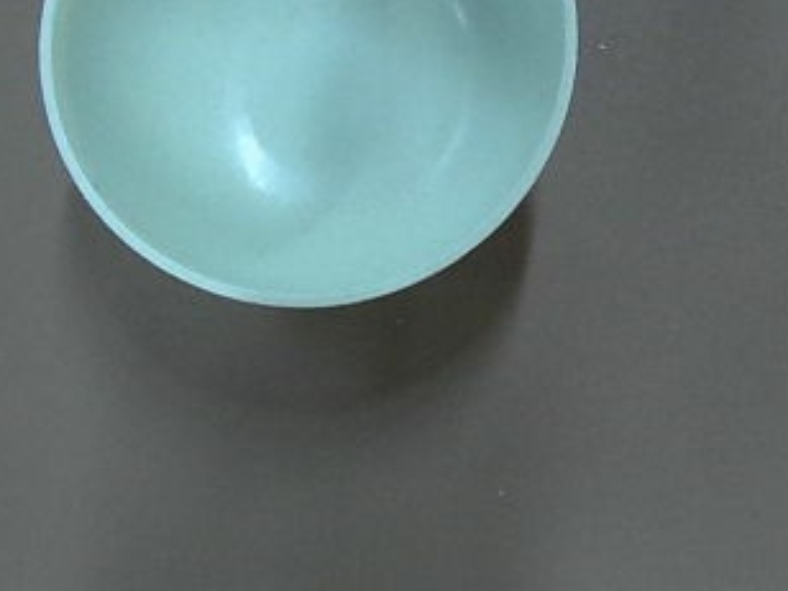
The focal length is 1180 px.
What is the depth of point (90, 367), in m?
0.344
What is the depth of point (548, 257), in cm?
34.6
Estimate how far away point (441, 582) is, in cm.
33.5
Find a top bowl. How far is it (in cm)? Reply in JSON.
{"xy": [310, 14], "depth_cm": 35.2}
